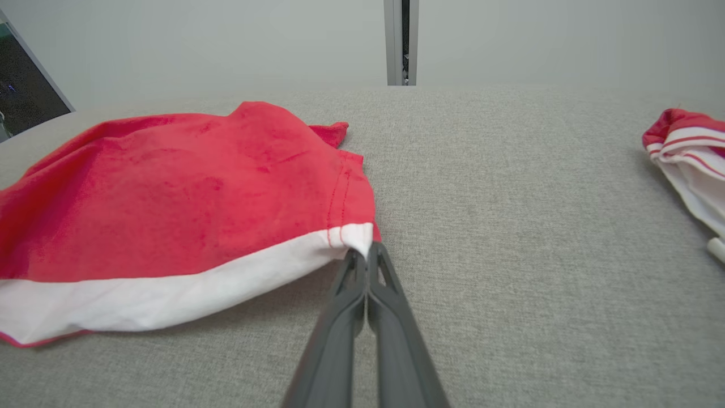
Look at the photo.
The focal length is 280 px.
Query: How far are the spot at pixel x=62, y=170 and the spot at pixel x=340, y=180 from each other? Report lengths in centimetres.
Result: 19.9 centimetres
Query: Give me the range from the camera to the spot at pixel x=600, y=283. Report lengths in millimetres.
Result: 138 millimetres
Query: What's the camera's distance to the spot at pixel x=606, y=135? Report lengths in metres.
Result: 0.228 metres
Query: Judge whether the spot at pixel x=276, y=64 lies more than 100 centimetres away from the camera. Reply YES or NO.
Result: NO
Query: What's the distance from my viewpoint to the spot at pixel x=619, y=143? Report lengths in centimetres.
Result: 21.8 centimetres
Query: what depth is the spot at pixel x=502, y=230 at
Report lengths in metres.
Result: 0.165 metres
